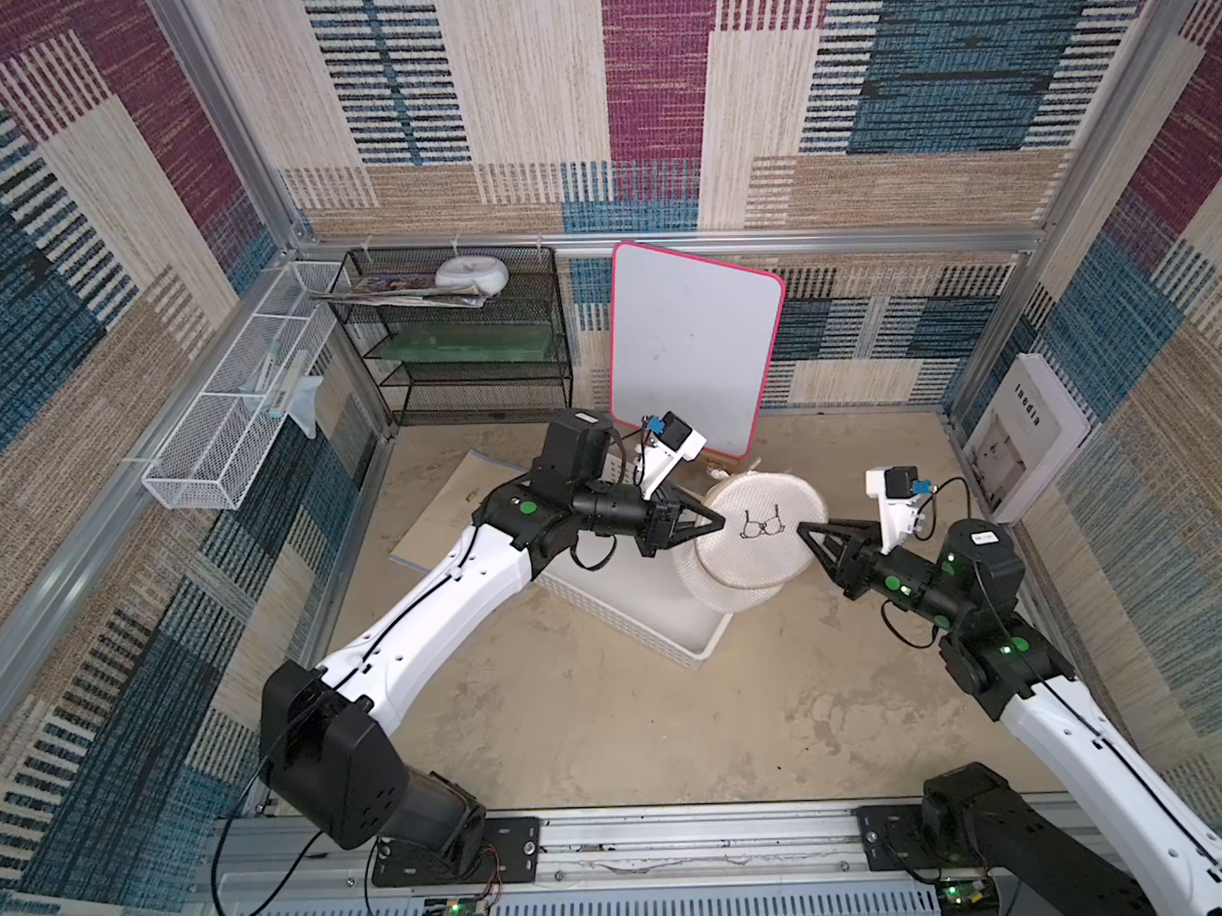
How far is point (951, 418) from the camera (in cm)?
125.1
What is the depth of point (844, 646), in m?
0.931
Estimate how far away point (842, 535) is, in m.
0.663
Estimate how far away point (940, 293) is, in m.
1.065
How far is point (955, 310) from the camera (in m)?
1.092
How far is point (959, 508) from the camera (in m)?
1.080
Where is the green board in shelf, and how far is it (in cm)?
(407, 343), 100.5 cm
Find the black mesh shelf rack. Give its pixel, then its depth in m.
(452, 340), 0.998 m
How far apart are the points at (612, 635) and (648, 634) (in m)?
0.086
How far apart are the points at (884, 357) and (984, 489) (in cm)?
31.1
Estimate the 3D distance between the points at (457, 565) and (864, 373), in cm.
96.2
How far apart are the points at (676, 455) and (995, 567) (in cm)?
31.5
